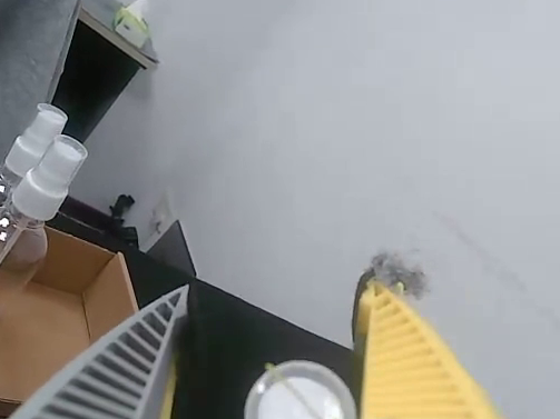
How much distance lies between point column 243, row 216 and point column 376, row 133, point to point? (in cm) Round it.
38
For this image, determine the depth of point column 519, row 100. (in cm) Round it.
94
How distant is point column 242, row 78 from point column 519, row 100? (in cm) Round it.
74
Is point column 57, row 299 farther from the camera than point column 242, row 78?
no
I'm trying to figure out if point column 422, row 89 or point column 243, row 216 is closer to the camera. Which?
point column 422, row 89
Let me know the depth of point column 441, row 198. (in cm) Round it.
97
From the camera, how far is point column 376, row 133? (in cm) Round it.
111
